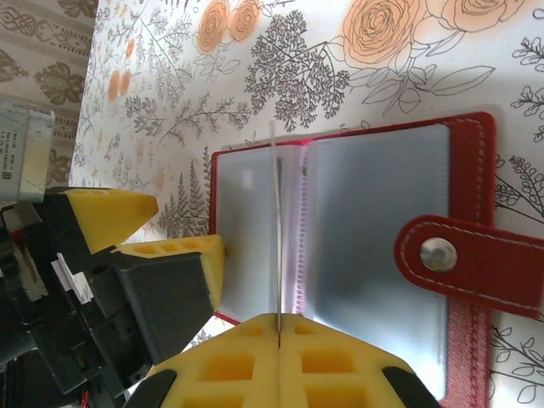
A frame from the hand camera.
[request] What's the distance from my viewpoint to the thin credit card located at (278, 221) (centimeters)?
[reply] 16.4 centimeters
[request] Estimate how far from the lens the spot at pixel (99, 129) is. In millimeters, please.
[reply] 431 millimeters
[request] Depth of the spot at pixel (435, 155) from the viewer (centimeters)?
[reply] 11.8 centimeters
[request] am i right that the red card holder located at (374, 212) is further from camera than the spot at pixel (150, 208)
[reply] no
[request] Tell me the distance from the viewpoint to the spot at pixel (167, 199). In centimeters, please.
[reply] 27.5 centimeters
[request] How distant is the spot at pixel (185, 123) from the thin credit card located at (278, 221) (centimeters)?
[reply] 14.2 centimeters
